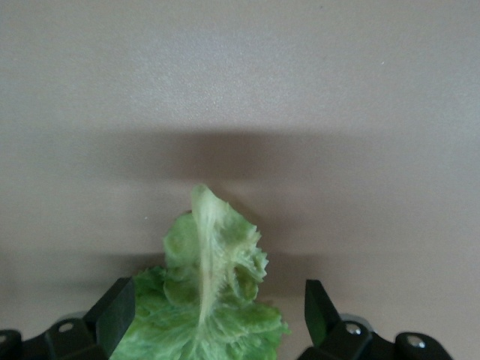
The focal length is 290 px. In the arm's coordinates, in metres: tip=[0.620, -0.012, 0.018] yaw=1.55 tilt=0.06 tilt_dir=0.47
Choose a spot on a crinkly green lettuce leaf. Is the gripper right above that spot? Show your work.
Crinkly green lettuce leaf: at (199, 313)
Spot straight below the gripper: (222, 282)
Offset right in the image ≈ -0.015 m
Offset up in the image ≈ -0.022 m
Image right, in the arm's axes = (cos(yaw), sin(yaw)) = (cos(1.55), sin(1.55)) = (0.021, 1.000)
Image up, in the arm's axes = (-sin(yaw), cos(yaw)) = (-1.000, 0.021)
Move = offset right × image right + offset up × image up = -0.015 × (0.021, 1.000) + (-0.022) × (-1.000, 0.021) = (0.022, -0.015) m
New position = tip + move = (0.620, -0.012) + (0.022, -0.015) = (0.642, -0.027) m
Distance to move = √(0.022² + (-0.015)²) = 0.027 m
Lined up (within 0.02 m)? 0.027 ≥ 0.02, so no
